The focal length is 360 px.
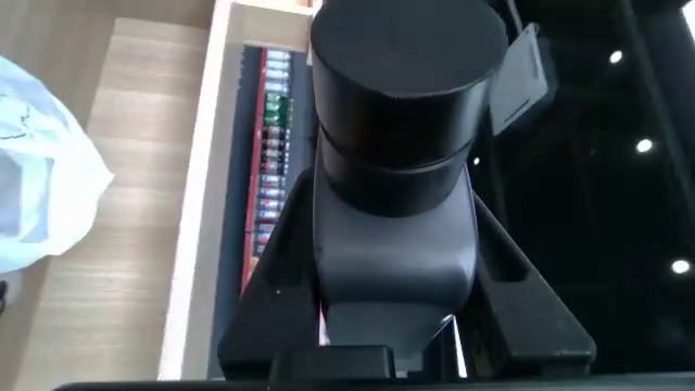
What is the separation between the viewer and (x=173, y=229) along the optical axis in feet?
2.070

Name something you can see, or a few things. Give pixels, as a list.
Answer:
- bottle (404, 120)

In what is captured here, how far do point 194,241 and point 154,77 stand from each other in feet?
1.384

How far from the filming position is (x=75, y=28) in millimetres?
607

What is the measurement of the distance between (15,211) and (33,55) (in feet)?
0.808

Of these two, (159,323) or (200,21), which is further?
(200,21)

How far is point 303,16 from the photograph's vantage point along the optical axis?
2.561 feet

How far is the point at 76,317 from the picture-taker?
1.833ft

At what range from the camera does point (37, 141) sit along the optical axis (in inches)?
16.78

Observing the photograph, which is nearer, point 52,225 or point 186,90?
point 52,225

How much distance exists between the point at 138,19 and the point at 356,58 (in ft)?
2.949

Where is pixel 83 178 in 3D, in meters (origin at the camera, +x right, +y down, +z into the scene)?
(-0.344, -0.019, 0.456)

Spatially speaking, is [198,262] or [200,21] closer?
[198,262]

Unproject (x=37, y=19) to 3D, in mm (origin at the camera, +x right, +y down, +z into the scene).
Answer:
(-458, -257, 518)

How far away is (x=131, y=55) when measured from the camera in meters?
0.723

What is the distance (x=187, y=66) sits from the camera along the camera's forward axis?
0.744 m

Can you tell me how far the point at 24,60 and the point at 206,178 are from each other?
298mm

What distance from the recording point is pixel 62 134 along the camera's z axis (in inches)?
17.47
